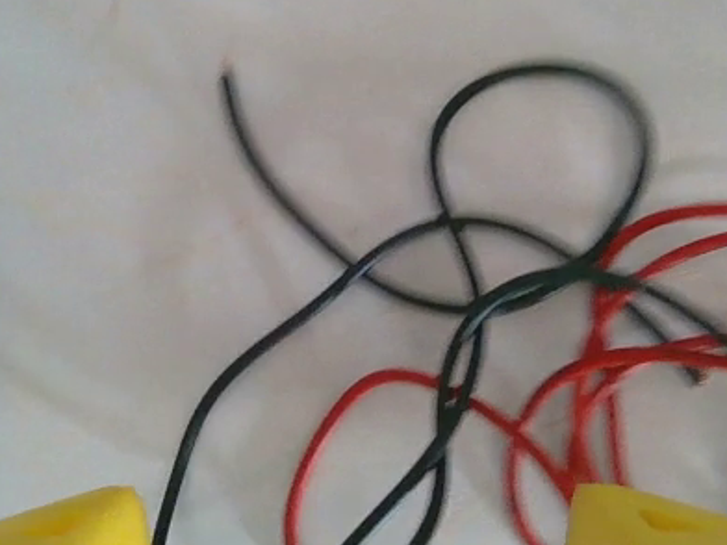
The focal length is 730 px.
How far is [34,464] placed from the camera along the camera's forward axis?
0.585 feet

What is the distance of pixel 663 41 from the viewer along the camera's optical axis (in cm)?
17.7

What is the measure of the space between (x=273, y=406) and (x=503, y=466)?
0.184ft

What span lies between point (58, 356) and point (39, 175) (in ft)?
0.152

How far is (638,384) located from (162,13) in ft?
0.488

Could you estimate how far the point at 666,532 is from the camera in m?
0.078

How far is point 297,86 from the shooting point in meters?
0.181

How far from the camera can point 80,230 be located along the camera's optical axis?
18.1 centimetres

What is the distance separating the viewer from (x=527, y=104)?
17.8 cm

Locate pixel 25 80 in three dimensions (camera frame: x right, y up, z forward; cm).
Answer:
(-8.7, 5.0, 18.4)

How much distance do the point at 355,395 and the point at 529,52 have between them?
9.4cm

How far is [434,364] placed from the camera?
17.5cm

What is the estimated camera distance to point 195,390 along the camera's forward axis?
177mm

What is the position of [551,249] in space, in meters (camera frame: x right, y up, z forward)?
(0.045, 0.006, 0.174)

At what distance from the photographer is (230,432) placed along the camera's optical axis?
0.176 meters

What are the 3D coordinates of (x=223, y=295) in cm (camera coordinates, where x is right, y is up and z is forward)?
(-3.4, -0.6, 17.8)

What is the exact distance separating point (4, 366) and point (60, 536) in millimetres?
118

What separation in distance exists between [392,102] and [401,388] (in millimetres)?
70
